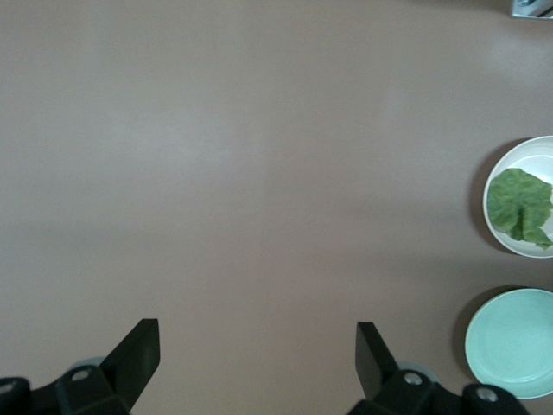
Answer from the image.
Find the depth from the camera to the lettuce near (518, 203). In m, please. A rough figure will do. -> Looks like 0.54 meters.
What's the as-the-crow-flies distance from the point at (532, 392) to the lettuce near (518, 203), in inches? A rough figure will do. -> Around 13 inches, point to point.
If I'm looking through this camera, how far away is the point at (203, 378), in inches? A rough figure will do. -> Somewhere near 24 inches.
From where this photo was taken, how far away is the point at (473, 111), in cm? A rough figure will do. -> Maybe 55 centimeters.
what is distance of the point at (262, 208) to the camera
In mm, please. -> Its depth is about 581 millimeters.
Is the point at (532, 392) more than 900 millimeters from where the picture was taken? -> no
